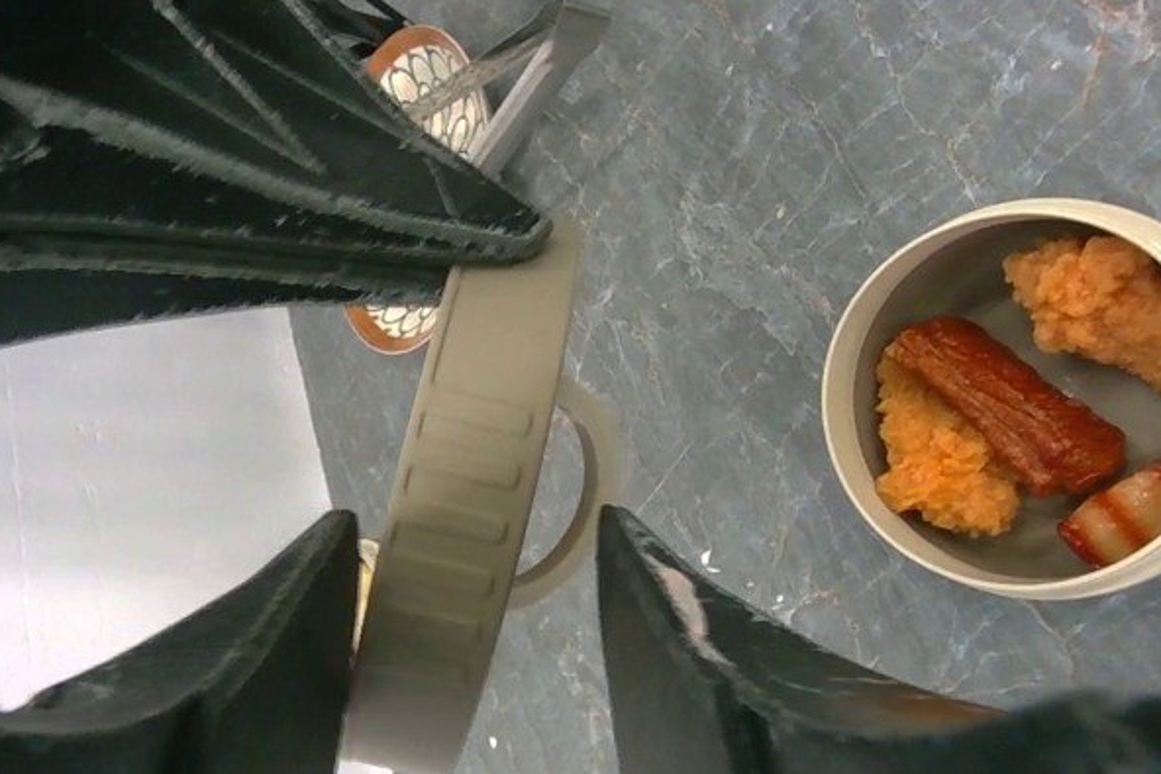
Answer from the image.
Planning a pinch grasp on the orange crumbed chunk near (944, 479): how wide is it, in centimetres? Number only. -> 3.5
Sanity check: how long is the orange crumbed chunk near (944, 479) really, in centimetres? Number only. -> 5.1
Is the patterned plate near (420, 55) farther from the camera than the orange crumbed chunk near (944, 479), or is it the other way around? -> patterned plate
